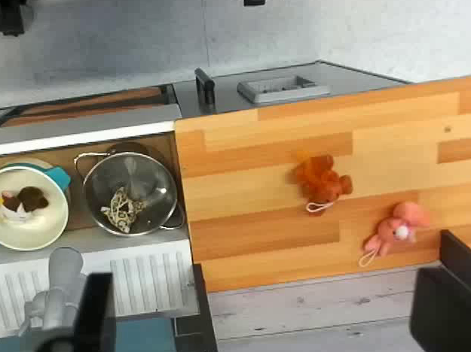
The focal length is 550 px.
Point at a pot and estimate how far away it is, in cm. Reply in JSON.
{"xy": [37, 236], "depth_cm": 78.5}
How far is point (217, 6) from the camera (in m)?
1.19
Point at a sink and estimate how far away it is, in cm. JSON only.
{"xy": [56, 136], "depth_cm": 72.2}
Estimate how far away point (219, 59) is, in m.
1.23
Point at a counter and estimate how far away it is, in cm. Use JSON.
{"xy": [251, 219], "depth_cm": 72.2}
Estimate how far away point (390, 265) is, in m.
0.75
